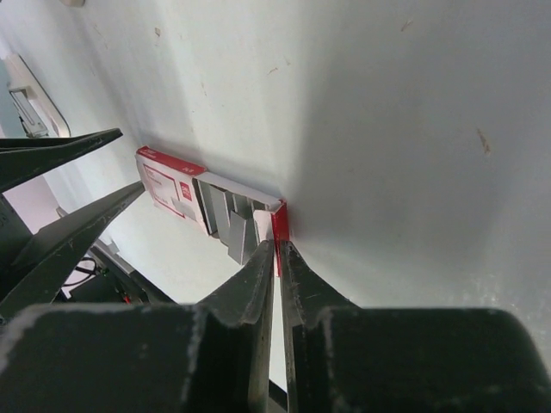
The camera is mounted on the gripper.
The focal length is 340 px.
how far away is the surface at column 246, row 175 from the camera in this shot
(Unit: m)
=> Approximately 0.151 m
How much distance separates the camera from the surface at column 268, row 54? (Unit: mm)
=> Approximately 110 mm
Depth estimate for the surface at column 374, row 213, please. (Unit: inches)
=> Approximately 4.3 in
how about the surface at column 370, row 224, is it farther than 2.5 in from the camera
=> Yes
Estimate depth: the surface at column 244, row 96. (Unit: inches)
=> Approximately 5.1 in
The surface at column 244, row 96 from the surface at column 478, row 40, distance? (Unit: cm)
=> Approximately 8.2 cm
